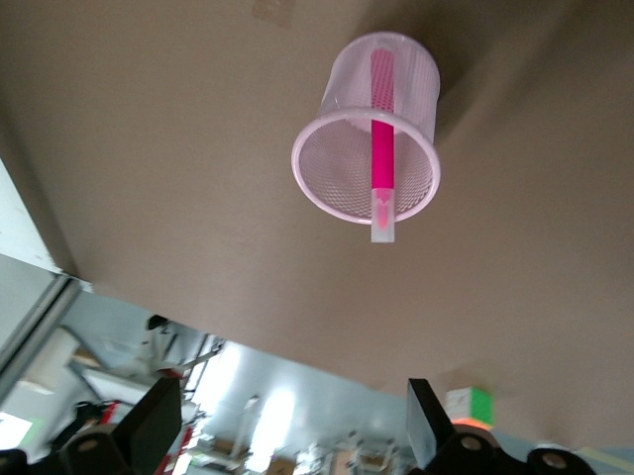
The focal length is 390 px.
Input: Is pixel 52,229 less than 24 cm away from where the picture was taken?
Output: Nope
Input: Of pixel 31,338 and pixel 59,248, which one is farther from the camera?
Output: Pixel 31,338 is farther.
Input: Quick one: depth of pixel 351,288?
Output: Roughly 52.2 cm.
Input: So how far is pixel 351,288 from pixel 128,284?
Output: It's about 41.9 cm.
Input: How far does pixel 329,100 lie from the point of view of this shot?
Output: 22.5 cm from the camera.
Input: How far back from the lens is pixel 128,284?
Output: Its depth is about 68.4 cm.
